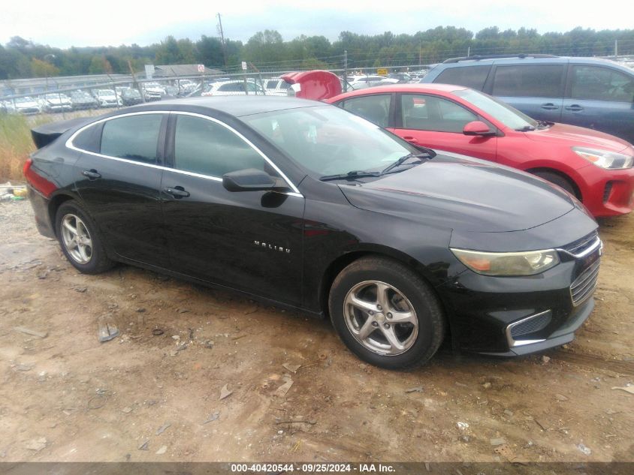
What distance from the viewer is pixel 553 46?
60.8 feet

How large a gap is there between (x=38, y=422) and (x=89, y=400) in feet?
0.92

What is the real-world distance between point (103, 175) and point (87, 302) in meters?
1.10

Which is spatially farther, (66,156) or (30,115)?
(30,115)

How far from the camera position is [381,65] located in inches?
786

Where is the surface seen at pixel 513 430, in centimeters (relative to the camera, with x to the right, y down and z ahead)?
(102, 100, 253)

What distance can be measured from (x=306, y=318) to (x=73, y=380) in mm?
1630

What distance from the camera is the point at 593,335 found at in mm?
3339

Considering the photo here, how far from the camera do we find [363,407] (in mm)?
2746

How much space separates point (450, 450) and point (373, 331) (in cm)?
84

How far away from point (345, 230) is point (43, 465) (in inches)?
79.1

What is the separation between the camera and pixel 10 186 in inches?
323

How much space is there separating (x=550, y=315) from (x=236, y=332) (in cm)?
211

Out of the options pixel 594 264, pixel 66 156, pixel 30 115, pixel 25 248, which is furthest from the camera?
pixel 30 115

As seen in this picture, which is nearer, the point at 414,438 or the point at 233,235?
the point at 414,438

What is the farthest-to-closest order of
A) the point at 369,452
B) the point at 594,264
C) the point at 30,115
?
the point at 30,115 > the point at 594,264 > the point at 369,452

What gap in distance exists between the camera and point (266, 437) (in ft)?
8.40

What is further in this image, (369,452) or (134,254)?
(134,254)

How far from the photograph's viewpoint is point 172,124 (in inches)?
149

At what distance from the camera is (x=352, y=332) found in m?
3.09

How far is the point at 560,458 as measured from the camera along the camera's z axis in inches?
92.1

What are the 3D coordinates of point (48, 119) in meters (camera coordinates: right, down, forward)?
(-6.26, -2.75, 11.40)

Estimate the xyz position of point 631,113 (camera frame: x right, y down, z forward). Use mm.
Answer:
(4289, -1691, 6675)
